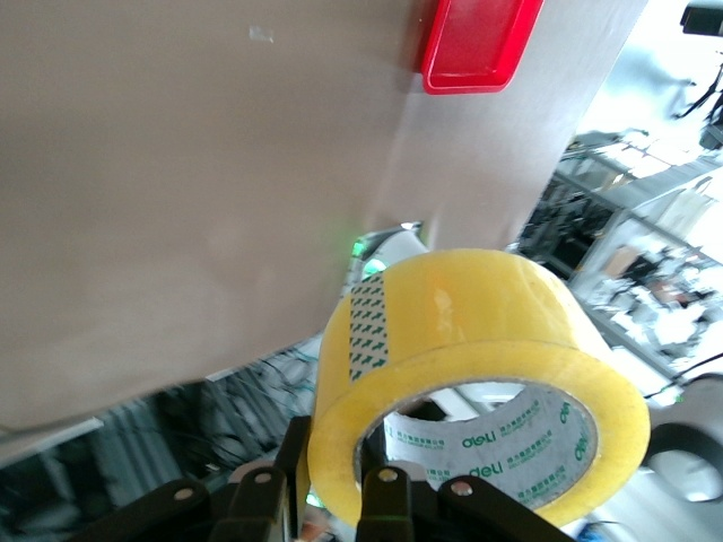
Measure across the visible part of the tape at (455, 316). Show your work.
Actual size ≈ 9.1 cm
Edge pixels: (318, 386), (634, 387)
Size in the image = √((634 − 318)² + (387 − 386)²) = 316 px
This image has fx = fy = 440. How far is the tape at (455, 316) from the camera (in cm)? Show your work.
Distance = focal length × actual size / size in the image = 440 × 9.1 / 316 = 12.7 cm
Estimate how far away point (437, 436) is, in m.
0.192
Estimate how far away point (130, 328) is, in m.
0.665
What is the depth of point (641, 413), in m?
0.128
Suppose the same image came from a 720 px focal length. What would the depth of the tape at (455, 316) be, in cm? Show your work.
Distance = focal length × actual size / size in the image = 720 × 9.1 / 316 = 20.7 cm
